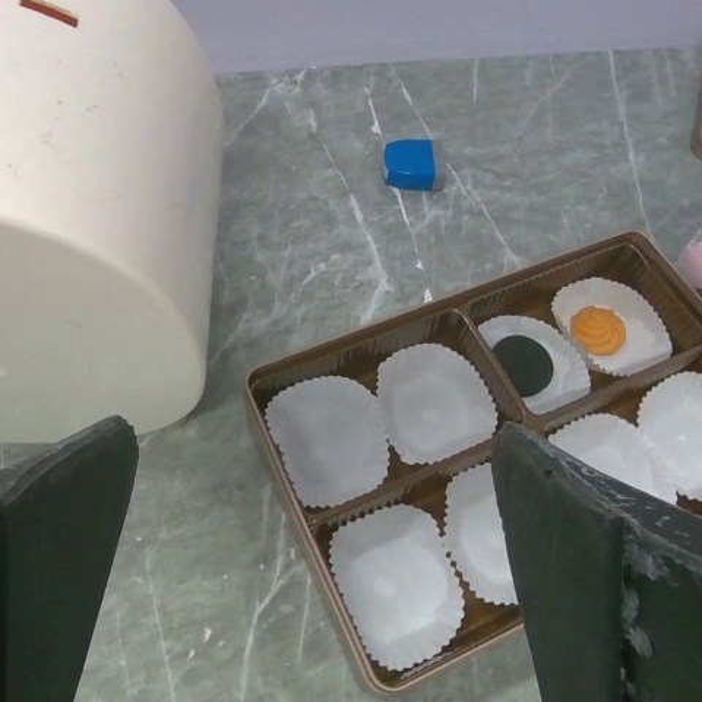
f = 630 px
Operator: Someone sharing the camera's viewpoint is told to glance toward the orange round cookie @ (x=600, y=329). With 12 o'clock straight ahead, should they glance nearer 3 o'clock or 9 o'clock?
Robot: 3 o'clock
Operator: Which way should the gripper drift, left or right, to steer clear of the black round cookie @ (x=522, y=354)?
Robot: left
